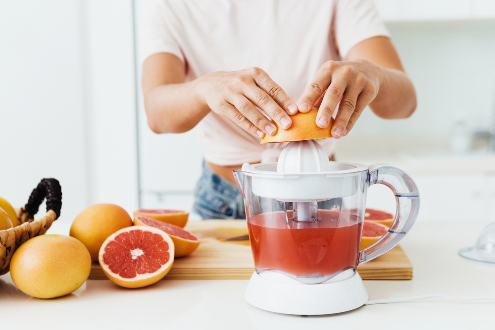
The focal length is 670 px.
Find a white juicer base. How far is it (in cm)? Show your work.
Location: (306, 295)
Endpoints: (244, 295), (367, 295)
Span in pixels = 367 - 244 = 123 px
Real span: about 14.8 cm
Distance from the camera = focal length * real span / span in pixels = 670 * 14.8 / 123 = 80.6 cm
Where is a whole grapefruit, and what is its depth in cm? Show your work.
Location: (50, 265)
Endpoints: (10, 272), (90, 259)
Span in pixels = sqrt((90 - 10)^2 + (272 - 259)^2) = 81 px
Real span: about 10.1 cm
Distance from the camera = focal length * real span / span in pixels = 670 * 10.1 / 81 = 83.5 cm
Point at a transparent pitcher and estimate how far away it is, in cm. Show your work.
Location: (319, 217)
Endpoints: (247, 225), (418, 205)
Span in pixels = sqrt((418 - 247)^2 + (225 - 205)^2) = 172 px
Real span: about 21.4 cm
Distance from the camera = focal length * real span / span in pixels = 670 * 21.4 / 172 = 83.4 cm
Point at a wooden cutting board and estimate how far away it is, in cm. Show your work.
Location: (240, 257)
Endpoints: (94, 264), (411, 264)
Span in pixels = 411 - 94 = 317 px
Real span: about 45.1 cm
Distance from the camera = focal length * real span / span in pixels = 670 * 45.1 / 317 = 95.3 cm
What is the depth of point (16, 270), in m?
0.839
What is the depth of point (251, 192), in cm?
85.1
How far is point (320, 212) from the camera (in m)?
0.858
